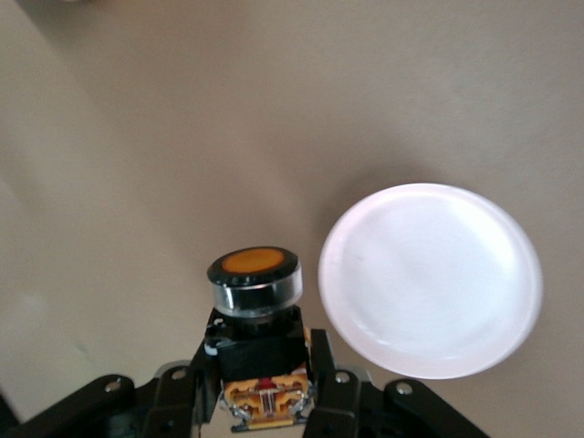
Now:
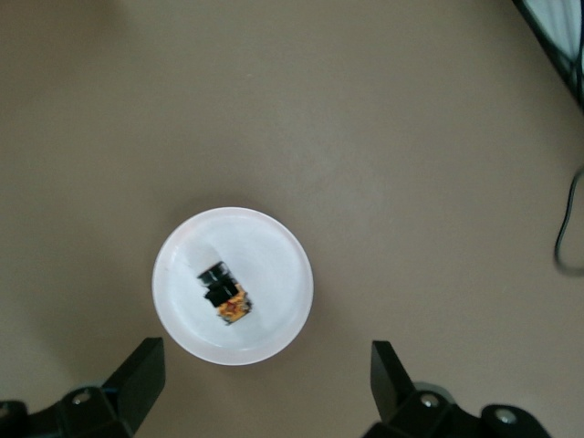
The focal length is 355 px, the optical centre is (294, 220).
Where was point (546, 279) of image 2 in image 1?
out of view
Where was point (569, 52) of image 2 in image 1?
out of view
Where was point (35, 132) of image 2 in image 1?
[186, 122]
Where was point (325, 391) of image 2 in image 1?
[565, 420]
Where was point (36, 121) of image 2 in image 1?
[186, 110]
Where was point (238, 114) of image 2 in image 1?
[414, 53]
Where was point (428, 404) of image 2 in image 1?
on the gripper
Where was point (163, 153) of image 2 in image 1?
[321, 123]
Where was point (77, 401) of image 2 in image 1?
on the gripper
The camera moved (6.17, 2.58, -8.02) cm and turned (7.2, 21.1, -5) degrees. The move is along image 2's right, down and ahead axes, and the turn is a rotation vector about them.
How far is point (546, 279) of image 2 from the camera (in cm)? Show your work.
In image 1: out of view, so can't triangulate
Depth by eye ~ 42.5 cm
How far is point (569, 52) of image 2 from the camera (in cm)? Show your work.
In image 1: out of view, so can't triangulate
Depth by eye ~ 39.1 cm
